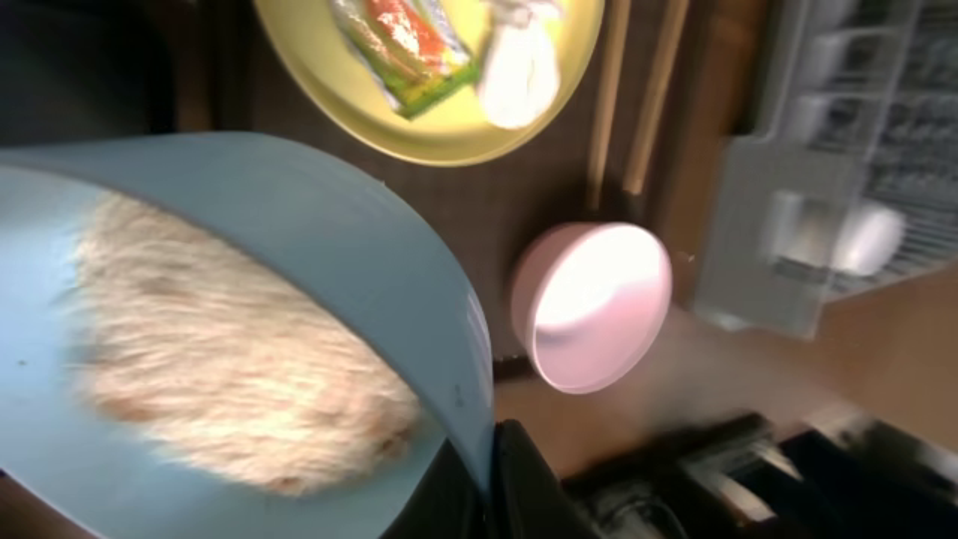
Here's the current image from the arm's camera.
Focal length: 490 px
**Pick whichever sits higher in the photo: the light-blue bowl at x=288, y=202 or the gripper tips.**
The light-blue bowl at x=288, y=202.

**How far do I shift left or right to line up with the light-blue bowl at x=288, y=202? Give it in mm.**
31 millimeters to the left.

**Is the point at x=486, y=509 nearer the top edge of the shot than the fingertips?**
No.

